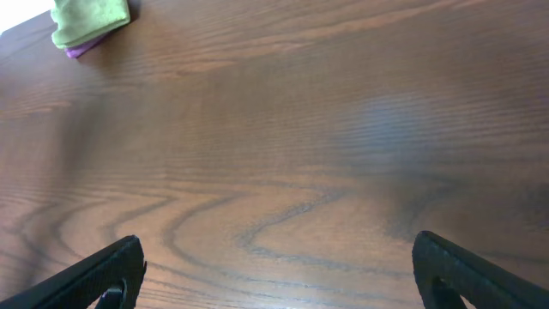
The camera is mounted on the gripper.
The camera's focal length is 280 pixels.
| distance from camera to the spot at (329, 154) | 266 millimetres |
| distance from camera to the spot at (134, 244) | 93 millimetres |
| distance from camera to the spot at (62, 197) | 404 millimetres |
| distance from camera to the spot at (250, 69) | 349 millimetres |
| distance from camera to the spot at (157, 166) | 351 millimetres |
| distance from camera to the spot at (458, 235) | 203 millimetres |
